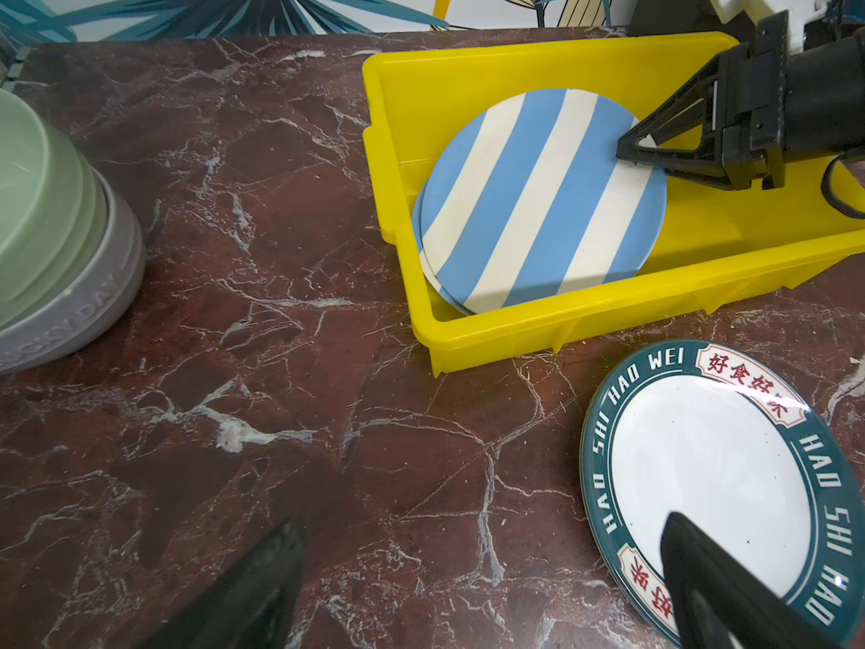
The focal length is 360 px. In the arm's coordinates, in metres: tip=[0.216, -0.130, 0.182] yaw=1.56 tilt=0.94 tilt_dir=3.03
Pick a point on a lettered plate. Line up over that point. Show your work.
Lettered plate: at (718, 477)
Spot straight below the gripper: (447, 525)
Error right in the picture ≈ 0.207 m
Error up in the picture ≈ 0.028 m
Picture right, in the arm's axes = (cos(yaw), sin(yaw)) = (cos(1.56), sin(1.56)) = (0.011, 1.000)
Picture up, in the arm's axes = (-sin(yaw), cos(yaw)) = (-1.000, 0.011)
Move = error right × picture right + error up × picture up = 0.207 × (0.011, 1.000) + 0.028 × (-1.000, 0.011) = (-0.026, 0.207) m
Target = tip + move = (0.216, -0.130) + (-0.026, 0.207) = (0.190, 0.077) m
Distance to move = √((-0.026)² + 0.207²) = 0.209 m
Lined up before the move (within 0.02 m)? 0.209 ≥ 0.02, so no
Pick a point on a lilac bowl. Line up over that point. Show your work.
Lilac bowl: at (77, 314)
Spot straight below the gripper: (447, 525)
Error right in the picture ≈ -0.245 m
Error up in the picture ≈ 0.117 m
Picture right, in the arm's axes = (cos(yaw), sin(yaw)) = (cos(1.56), sin(1.56)) = (0.011, 1.000)
Picture up, in the arm's axes = (-sin(yaw), cos(yaw)) = (-1.000, 0.011)
Move = error right × picture right + error up × picture up = -0.245 × (0.011, 1.000) + 0.117 × (-1.000, 0.011) = (-0.120, -0.244) m
Target = tip + move = (0.216, -0.130) + (-0.120, -0.244) = (0.096, -0.374) m
Distance to move = √((-0.120)² + (-0.244)²) = 0.272 m
Lined up before the move (within 0.02 m)? 0.272 ≥ 0.02, so no
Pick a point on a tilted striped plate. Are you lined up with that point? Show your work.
Tilted striped plate: at (538, 196)
Spot straight below the gripper: (447, 525)
Error right in the picture ≈ 0.065 m
Error up in the picture ≈ 0.227 m
Picture right, in the arm's axes = (cos(yaw), sin(yaw)) = (cos(1.56), sin(1.56)) = (0.011, 1.000)
Picture up, in the arm's axes = (-sin(yaw), cos(yaw)) = (-1.000, 0.011)
Move = error right × picture right + error up × picture up = 0.065 × (0.011, 1.000) + 0.227 × (-1.000, 0.011) = (-0.226, 0.067) m
Target = tip + move = (0.216, -0.130) + (-0.226, 0.067) = (-0.010, -0.063) m
Distance to move = √((-0.226)² + 0.067²) = 0.236 m
Lined up (within 0.02 m)? 0.236 ≥ 0.02, so no
